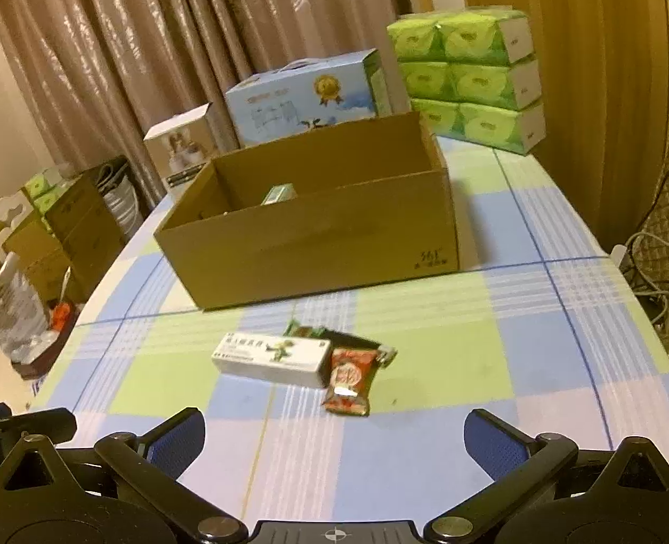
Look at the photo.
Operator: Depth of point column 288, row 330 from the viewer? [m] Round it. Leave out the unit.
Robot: 0.42
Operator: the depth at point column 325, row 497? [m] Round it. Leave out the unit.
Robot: 0.27
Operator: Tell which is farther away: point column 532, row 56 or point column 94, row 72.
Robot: point column 94, row 72
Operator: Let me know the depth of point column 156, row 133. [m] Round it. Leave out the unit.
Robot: 0.68
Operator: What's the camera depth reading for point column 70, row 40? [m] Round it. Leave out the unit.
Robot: 1.28
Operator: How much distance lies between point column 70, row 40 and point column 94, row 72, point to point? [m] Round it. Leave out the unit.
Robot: 0.23
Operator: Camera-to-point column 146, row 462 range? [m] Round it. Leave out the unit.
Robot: 0.07
